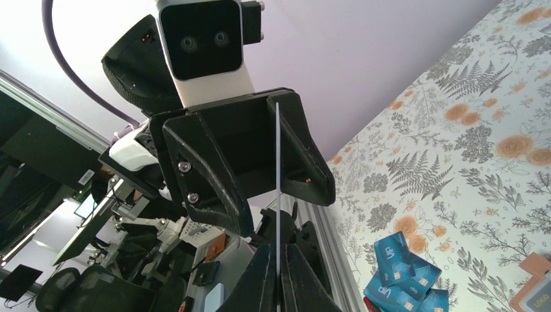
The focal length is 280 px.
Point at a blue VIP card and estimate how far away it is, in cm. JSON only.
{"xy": [396, 271], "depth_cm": 42.0}
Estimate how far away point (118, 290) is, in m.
2.055
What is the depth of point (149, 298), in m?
2.101
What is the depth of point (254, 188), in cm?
19.4
